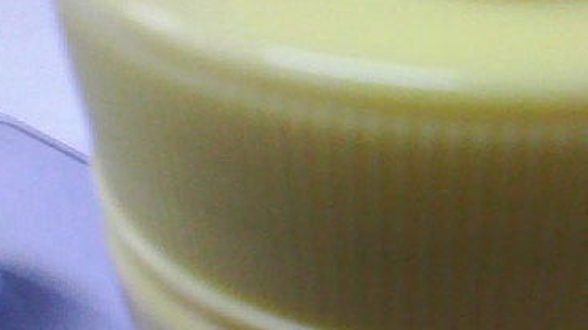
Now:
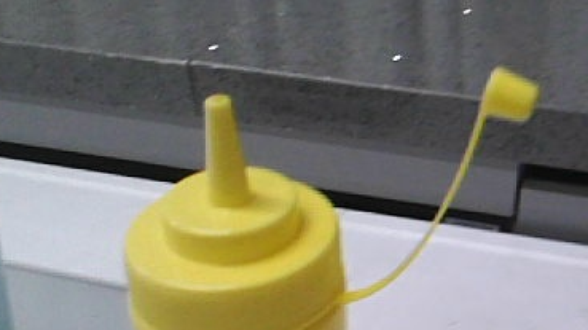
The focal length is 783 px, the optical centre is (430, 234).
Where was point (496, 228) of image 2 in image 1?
out of view
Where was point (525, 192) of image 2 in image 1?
out of view
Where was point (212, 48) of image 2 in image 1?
out of view
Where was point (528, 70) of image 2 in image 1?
out of view
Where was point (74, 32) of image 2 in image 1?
out of view
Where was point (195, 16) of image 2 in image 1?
out of view
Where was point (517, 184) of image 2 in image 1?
out of view
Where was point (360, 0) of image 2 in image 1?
out of view
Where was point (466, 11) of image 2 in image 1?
out of view
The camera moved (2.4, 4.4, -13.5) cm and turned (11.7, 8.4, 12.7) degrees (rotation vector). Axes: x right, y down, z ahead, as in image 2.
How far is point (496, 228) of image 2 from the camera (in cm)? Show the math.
In image 1: out of view, so can't triangulate
Depth ≈ 53.7 cm
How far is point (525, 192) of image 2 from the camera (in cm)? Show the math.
In image 1: out of view, so can't triangulate
Depth ≈ 51.9 cm
